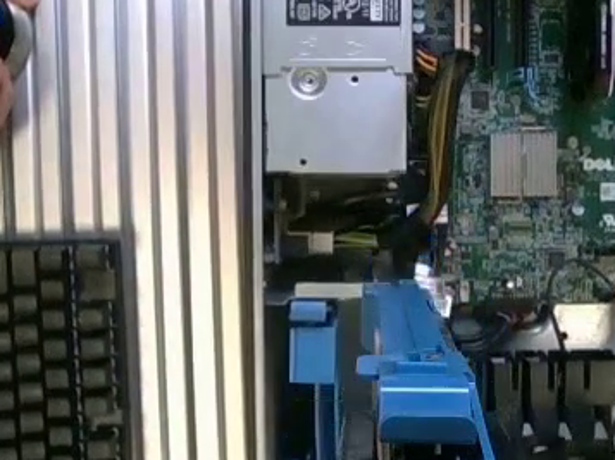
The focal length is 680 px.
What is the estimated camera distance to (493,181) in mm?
434

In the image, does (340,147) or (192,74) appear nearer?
(340,147)

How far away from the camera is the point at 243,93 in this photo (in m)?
0.302

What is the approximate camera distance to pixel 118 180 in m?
0.486

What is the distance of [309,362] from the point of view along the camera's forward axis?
319mm

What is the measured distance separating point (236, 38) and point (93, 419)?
0.275 m

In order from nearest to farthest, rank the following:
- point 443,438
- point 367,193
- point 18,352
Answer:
point 443,438 → point 367,193 → point 18,352

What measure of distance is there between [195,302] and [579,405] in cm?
26.3

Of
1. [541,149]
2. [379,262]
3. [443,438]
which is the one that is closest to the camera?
[443,438]

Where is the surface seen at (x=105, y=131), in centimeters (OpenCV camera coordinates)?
(-13.9, -6.8, 48.5)

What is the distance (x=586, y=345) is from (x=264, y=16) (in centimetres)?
31.5

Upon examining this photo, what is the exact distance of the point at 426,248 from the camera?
0.399 m

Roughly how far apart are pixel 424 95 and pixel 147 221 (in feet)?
0.693

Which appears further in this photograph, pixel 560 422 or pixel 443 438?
pixel 560 422

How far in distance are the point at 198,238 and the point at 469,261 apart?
18.8 cm

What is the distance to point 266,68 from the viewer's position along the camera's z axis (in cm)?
30.2

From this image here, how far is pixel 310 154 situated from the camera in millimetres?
305

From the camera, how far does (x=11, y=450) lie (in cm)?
46.5

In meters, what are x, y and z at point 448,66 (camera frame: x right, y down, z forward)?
(0.077, -0.089, 0.364)

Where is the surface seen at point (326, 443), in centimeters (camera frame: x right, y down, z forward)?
(1.0, 11.0, 35.1)

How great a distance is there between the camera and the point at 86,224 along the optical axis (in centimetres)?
48.9

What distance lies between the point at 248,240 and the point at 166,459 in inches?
10.13

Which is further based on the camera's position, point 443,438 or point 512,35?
point 512,35
